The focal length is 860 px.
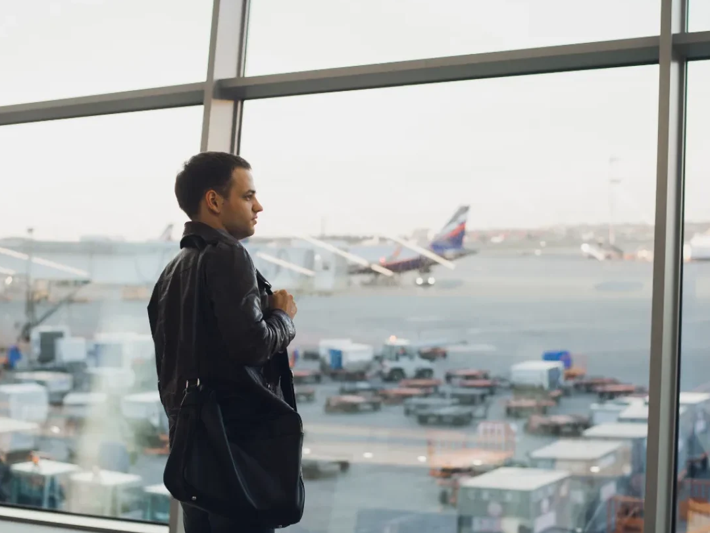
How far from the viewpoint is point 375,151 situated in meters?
3.14

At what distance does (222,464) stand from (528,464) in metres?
1.48

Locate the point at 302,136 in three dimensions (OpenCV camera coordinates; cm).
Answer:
(-20, -49, 327)

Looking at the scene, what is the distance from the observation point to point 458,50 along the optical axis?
2.99 m

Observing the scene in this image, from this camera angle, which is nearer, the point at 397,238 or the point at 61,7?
the point at 397,238

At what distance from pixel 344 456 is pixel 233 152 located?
1239 mm

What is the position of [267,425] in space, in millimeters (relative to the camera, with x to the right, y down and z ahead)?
(-167, 303, 1629)

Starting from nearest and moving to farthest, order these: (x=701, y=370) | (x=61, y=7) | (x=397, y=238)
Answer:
(x=701, y=370) < (x=397, y=238) < (x=61, y=7)

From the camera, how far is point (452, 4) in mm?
3038

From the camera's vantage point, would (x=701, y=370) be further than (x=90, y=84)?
No

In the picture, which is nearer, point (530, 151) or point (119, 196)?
point (530, 151)

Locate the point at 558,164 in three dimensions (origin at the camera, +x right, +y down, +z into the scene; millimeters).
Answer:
(674, -338, 2840)

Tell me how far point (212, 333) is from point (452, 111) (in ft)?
5.43

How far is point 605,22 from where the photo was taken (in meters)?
2.78

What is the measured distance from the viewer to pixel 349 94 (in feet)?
10.5

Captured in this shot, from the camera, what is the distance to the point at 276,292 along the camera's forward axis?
1793 millimetres

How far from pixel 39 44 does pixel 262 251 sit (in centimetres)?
143

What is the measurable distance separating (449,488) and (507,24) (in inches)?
62.4

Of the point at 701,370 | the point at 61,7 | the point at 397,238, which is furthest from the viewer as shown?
the point at 61,7

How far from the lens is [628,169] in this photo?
273cm

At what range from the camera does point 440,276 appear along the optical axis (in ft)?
9.75

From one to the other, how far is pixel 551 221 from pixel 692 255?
459mm

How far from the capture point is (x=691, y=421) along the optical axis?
2554 mm
